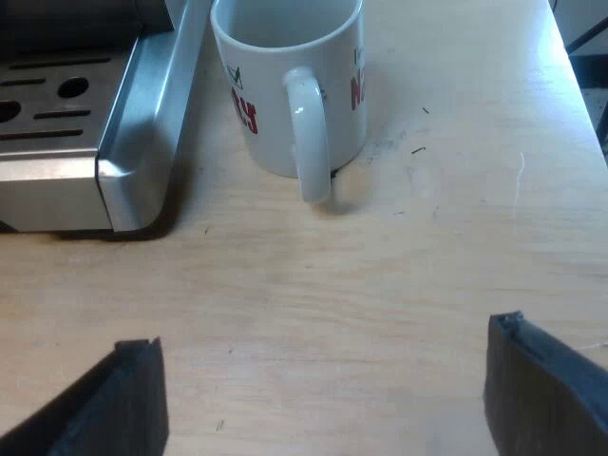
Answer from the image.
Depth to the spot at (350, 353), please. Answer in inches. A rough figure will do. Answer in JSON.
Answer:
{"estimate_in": 11}
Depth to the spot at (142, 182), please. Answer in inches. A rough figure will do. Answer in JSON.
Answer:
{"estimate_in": 13}
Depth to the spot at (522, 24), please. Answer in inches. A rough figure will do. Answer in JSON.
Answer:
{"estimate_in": 17}
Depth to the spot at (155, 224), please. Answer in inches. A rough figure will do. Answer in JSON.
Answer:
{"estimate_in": 14}
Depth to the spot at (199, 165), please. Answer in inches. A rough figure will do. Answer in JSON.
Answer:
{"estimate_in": 15}
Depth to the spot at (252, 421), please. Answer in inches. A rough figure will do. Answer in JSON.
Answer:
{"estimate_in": 11}
